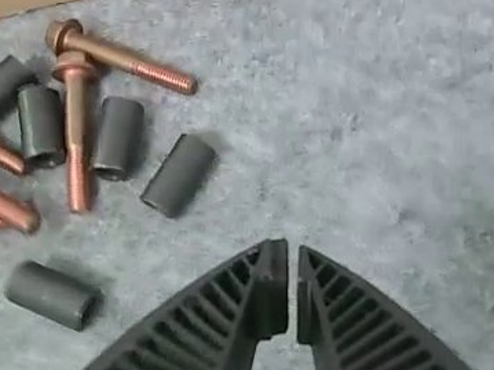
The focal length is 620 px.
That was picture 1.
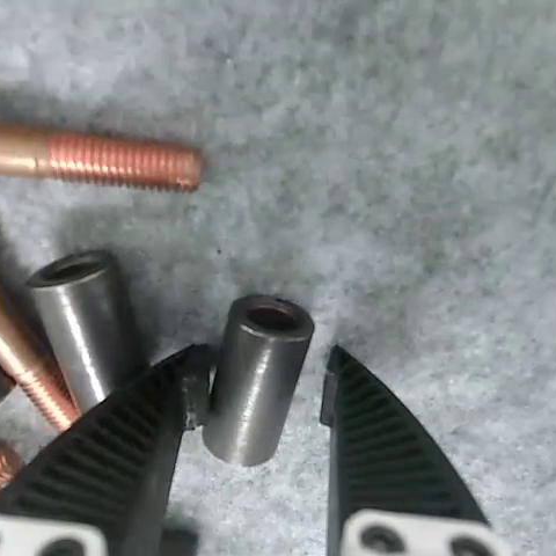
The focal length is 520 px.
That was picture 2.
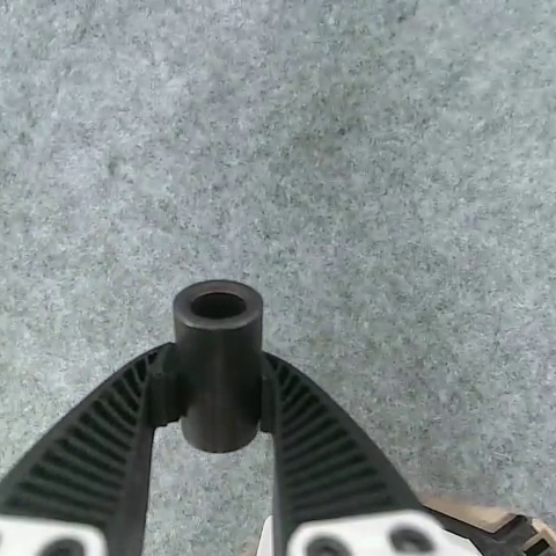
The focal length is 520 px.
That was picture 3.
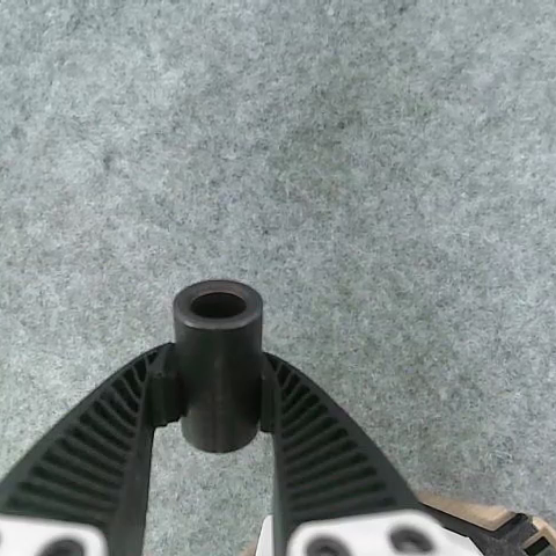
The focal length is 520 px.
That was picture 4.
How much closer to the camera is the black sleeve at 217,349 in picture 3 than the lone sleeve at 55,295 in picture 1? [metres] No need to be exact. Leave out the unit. 0.13
